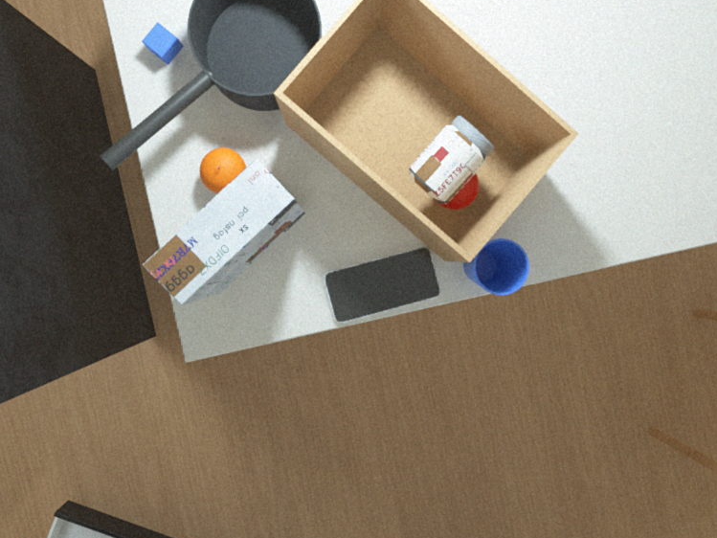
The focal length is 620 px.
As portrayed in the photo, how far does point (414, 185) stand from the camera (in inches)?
35.05

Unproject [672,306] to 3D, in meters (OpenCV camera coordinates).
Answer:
(0.943, 0.113, 1.852)

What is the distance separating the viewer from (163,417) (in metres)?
1.810

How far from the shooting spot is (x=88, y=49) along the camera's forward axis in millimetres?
1783

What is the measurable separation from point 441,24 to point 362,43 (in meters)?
0.182

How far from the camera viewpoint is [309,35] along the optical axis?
2.889ft

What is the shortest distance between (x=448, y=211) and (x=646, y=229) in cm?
29.5

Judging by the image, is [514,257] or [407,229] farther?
[407,229]

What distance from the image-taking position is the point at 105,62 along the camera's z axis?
178.6 cm

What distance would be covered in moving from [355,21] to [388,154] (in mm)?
194

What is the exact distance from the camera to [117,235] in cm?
166.3

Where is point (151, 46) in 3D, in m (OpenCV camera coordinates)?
(-0.280, -0.301, 0.843)

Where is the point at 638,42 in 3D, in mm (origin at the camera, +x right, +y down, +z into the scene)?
(410, -331, 900)

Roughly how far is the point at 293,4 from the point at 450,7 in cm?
22.5

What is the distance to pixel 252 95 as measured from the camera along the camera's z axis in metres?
0.789

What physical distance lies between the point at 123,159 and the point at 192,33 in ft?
0.618

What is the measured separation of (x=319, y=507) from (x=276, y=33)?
1.405m

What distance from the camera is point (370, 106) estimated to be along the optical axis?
0.886m

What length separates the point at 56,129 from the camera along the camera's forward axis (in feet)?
4.649
